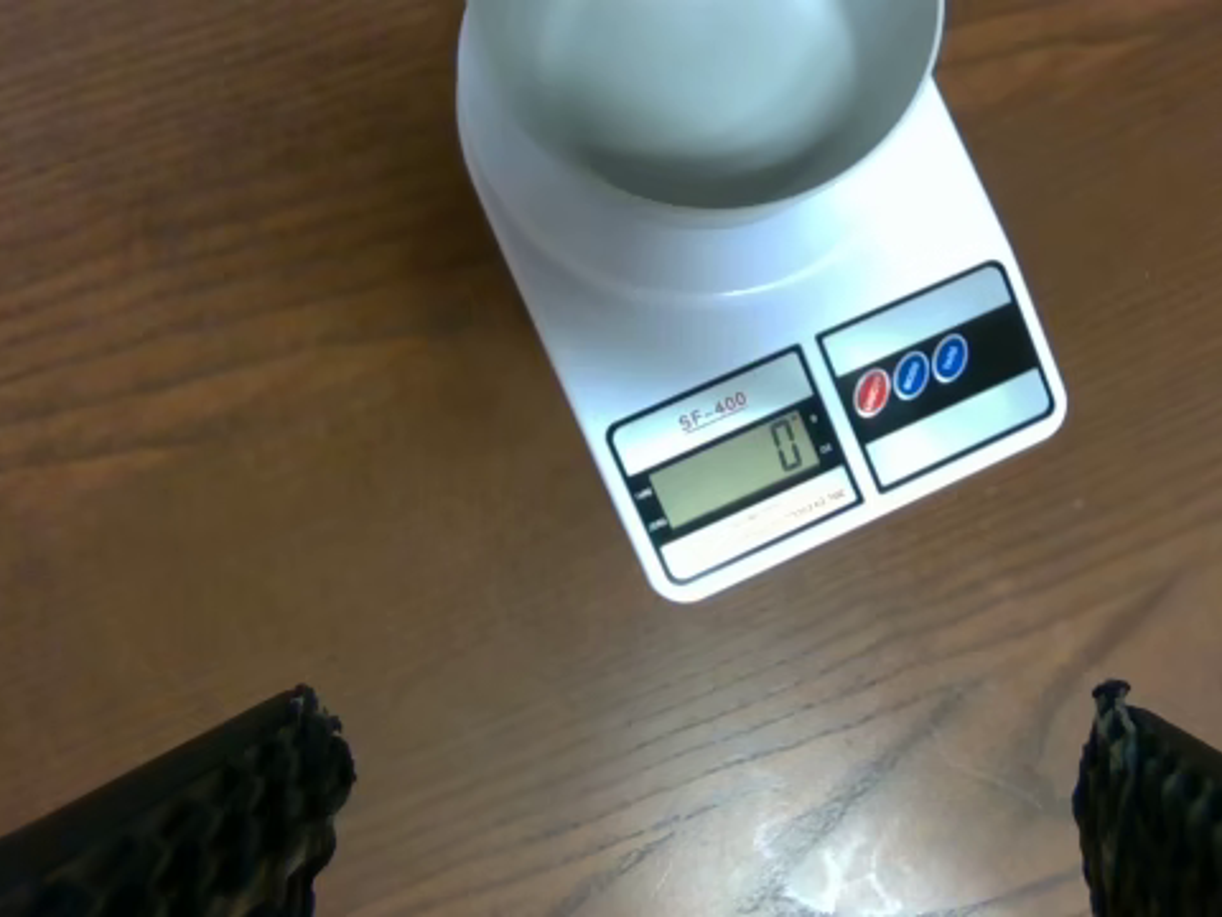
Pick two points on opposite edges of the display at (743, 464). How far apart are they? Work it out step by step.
True size ≈ 5.2 cm
Edge pixels: (659, 503), (808, 436)
Size in the image = √((808 - 659)² + (503 - 436)²) = 163 px
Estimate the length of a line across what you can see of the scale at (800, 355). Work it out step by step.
True size ≈ 15.0 cm
Edge pixels: (538, 327), (960, 141)
Size in the image = √((960 - 538)² + (327 - 141)²) = 461 px
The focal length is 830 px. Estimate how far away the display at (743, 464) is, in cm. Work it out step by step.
Depth = focal length · true size / size in the image = 830 · 5.2 / 163 = 26.5 cm
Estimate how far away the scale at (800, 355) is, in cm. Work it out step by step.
Depth = focal length · true size / size in the image = 830 · 15.0 / 461 = 27.0 cm
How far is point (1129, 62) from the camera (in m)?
0.304
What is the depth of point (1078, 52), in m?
0.302
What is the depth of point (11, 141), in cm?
26.8
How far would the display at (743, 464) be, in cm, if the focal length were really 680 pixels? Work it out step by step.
Depth = focal length · true size / size in the image = 680 · 5.2 / 163 = 21.7 cm
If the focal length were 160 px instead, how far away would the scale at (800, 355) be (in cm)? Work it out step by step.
Depth = focal length · true size / size in the image = 160 · 15.0 / 461 = 5.2 cm
